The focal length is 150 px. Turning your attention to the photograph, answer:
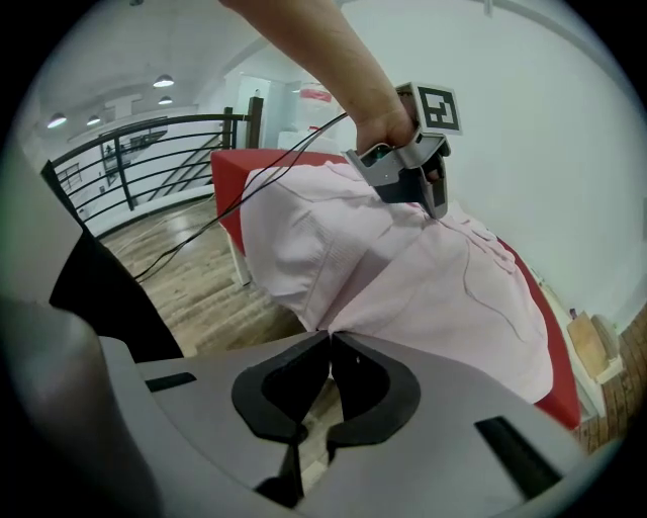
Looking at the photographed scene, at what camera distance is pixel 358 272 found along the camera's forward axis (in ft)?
0.58

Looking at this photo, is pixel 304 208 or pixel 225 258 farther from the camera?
pixel 225 258

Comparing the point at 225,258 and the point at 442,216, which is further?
the point at 225,258

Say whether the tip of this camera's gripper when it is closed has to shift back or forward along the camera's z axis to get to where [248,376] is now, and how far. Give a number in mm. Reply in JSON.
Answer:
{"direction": "back", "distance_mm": 56}

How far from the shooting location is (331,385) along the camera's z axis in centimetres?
62.1

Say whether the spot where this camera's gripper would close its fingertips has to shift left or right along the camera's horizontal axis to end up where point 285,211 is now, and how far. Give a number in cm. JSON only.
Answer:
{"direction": "left", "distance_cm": 6.1}

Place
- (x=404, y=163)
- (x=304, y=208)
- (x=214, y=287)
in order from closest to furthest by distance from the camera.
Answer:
(x=404, y=163)
(x=304, y=208)
(x=214, y=287)

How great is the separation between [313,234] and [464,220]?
0.45 m

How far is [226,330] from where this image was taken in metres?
0.69

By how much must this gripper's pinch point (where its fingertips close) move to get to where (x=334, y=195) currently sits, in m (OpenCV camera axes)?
(0.013, -0.147, 0.119)

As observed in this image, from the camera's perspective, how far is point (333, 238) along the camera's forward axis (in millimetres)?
180

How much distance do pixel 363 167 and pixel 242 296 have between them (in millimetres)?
979

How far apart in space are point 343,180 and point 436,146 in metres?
0.22

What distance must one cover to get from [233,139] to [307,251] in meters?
2.42

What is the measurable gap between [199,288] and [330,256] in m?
1.07

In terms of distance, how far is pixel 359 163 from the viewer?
163mm

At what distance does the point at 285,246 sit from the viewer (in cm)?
24.5

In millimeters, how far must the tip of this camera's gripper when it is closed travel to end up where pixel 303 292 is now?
163

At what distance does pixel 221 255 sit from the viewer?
3.426ft

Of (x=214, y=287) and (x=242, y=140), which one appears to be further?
(x=242, y=140)

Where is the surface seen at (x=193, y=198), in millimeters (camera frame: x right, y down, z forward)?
(-1705, -721, 1458)

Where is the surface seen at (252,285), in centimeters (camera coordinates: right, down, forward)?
(-51.8, 19.4, 93.8)

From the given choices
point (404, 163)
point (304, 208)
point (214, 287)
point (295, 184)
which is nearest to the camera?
point (404, 163)

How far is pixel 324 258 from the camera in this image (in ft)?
0.65

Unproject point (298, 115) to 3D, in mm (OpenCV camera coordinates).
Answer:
(-186, -829, 700)

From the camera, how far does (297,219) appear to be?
0.21 m

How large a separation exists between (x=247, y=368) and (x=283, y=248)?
0.685 ft
